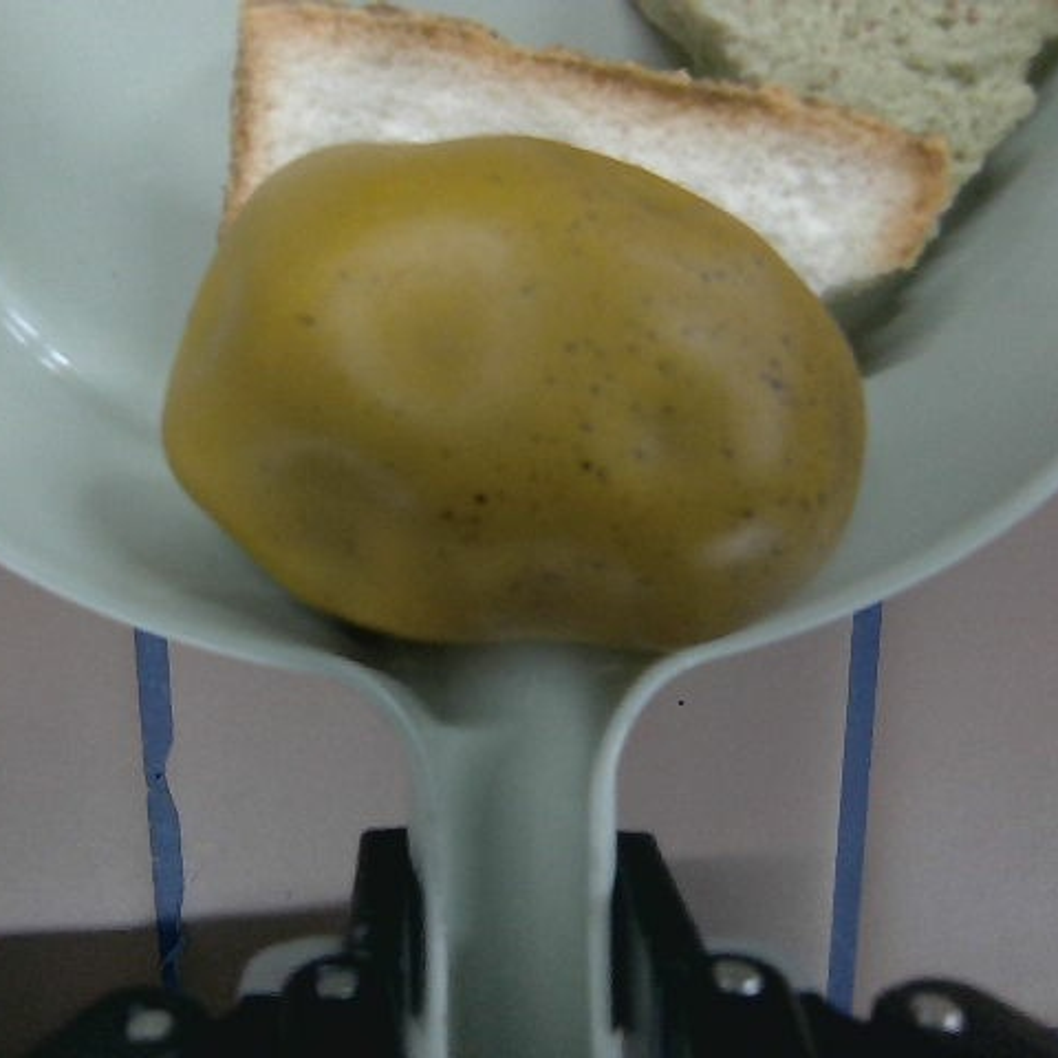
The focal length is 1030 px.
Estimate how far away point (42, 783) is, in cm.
33.7
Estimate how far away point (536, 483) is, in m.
0.114
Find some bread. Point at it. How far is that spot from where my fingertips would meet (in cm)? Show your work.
Where the fingertips would meet: pixel (509, 898), depth ≈ 16.0 cm
Bread: pixel (834, 186), depth ≈ 16.0 cm
Ahead = object depth - fingertip depth = 16.0 - 16.0 = 0.0 cm
Right of the fingertips ≈ 5.1 cm
Down from the fingertips ≈ -11.1 cm
Straight-line distance = sqrt(ahead^2 + right^2 + down^2) = sqrt(0.0^2 + 5.1^2 + (-11.1)^2) = 12.2 cm
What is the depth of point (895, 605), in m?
0.347
